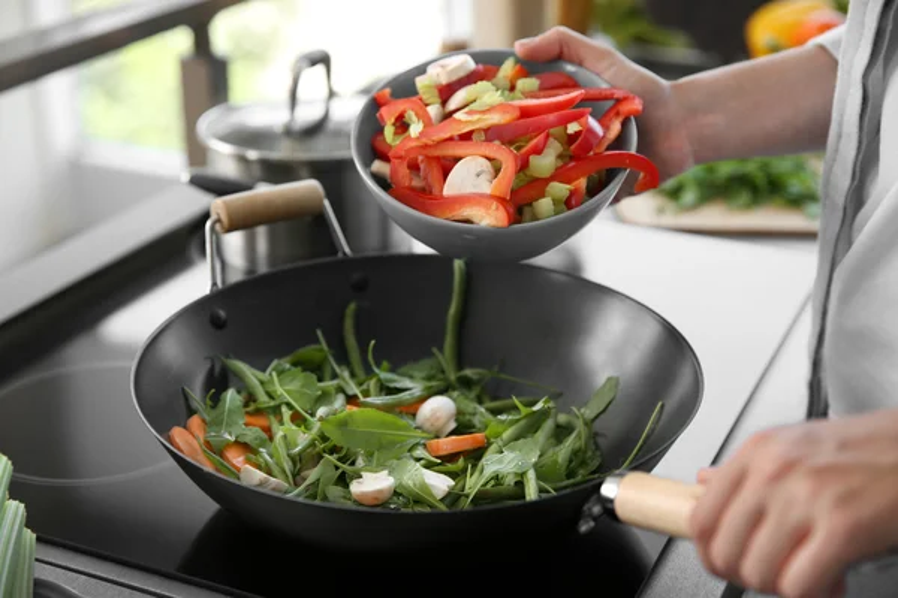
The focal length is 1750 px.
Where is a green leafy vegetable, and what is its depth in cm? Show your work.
Location: (370, 429)
Edges: (322, 426), (430, 435)
Size in the image = √((430 − 322)² + (435 − 426)²) = 108 px
Physical size ≈ 5.9 cm
Distance from the camera = focal length × physical size / size in the image = 1750 × 5.9 / 108 = 95.6 cm
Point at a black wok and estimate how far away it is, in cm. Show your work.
Location: (406, 329)
Edges: (154, 334), (698, 405)
Size in the image = √((698 − 154)² + (405 − 334)²) = 549 px
Physical size ≈ 34.0 cm
Distance from the camera = focal length × physical size / size in the image = 1750 × 34.0 / 549 = 108.4 cm
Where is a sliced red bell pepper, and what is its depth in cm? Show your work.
Location: (587, 171)
Edges: (512, 192), (651, 162)
Size in the image = √((651 − 512)² + (192 − 162)²) = 142 px
Physical size ≈ 8.4 cm
Distance from the camera = focal length × physical size / size in the image = 1750 × 8.4 / 142 = 103.5 cm
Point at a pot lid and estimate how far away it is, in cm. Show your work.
Location: (280, 130)
Edges: (196, 132), (352, 126)
Size in the image = √((352 − 196)² + (132 − 126)²) = 156 px
Physical size ≈ 11.5 cm
Distance from the camera = focal length × physical size / size in the image = 1750 × 11.5 / 156 = 129.0 cm
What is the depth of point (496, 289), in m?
1.118
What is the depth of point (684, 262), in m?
1.311
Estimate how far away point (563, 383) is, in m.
1.088
